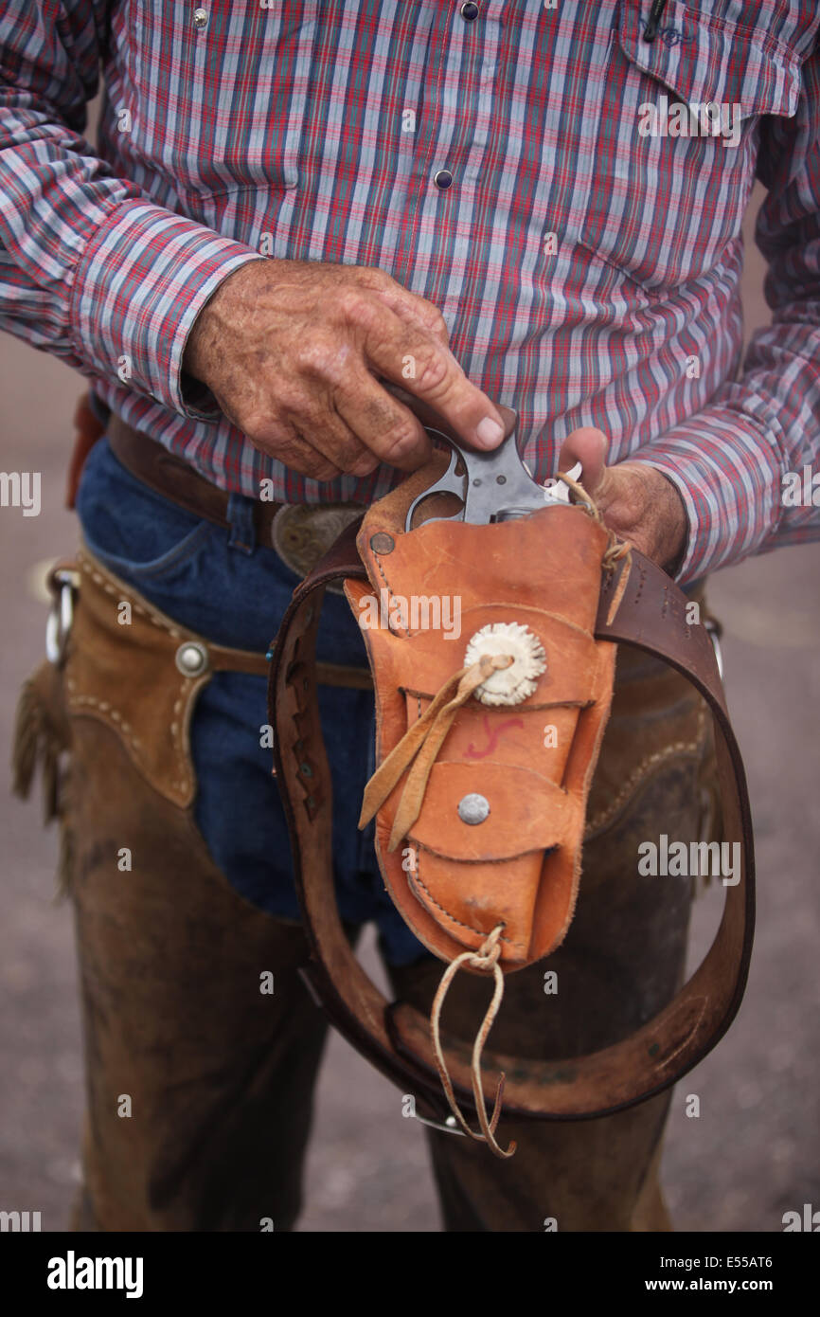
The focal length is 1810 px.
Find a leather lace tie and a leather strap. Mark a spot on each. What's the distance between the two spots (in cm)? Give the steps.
Leather lace tie: pixel (478, 1092), depth ≈ 91.7 cm
Leather strap: pixel (401, 1019), depth ≈ 107.3 cm
Difference across the image ≈ 4.0 cm
Depth difference = 107.3 - 91.7 = 15.6 cm
Distance = √(difference across the image² + depth difference²) = √(4.0² + 15.6²) = 16.1 cm
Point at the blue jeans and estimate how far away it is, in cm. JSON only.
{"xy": [235, 703], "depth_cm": 111.0}
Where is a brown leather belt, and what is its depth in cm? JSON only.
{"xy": [213, 503], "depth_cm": 107.7}
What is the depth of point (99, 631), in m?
1.172
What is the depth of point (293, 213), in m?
1.002
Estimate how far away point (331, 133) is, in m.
0.990
